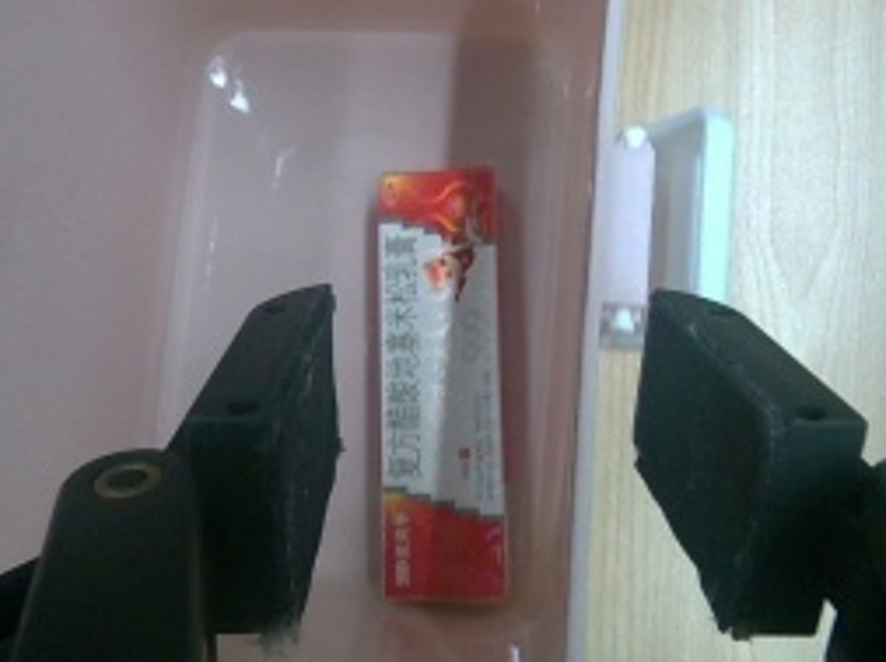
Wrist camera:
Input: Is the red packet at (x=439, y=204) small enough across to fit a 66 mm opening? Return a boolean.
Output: true
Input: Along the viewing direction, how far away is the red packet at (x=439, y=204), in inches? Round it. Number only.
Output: 10
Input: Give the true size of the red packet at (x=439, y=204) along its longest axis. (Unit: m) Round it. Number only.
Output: 0.14
